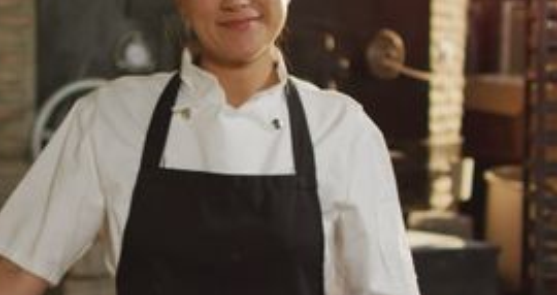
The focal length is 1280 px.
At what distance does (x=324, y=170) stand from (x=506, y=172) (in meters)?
7.12

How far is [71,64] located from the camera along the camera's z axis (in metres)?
5.77

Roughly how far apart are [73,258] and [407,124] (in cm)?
497

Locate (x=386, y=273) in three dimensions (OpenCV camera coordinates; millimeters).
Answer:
(182, 212, 2173)

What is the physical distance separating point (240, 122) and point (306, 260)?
0.26m

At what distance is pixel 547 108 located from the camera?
19.0 ft

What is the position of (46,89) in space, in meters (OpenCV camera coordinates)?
(-1.04, -0.26, 5.74)

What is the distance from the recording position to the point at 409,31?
701 centimetres

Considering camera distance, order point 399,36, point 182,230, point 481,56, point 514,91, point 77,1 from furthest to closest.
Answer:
point 481,56, point 514,91, point 399,36, point 77,1, point 182,230

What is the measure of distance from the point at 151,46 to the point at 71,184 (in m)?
3.69

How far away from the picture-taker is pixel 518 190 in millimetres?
8485

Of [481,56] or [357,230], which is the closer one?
[357,230]

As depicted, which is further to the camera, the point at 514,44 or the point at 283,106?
the point at 514,44

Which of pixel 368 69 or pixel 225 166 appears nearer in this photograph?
pixel 225 166

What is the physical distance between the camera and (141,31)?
5.84 metres

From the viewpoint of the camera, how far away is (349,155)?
88.0 inches

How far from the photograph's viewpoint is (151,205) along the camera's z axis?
2200 mm

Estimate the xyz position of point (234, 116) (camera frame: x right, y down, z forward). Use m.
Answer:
(-0.08, -0.05, 2.22)

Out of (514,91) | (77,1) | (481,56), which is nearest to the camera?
(77,1)

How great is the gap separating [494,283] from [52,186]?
9.96ft

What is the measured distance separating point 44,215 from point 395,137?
16.2ft

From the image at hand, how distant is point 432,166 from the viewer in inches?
287

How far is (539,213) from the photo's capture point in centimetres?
585
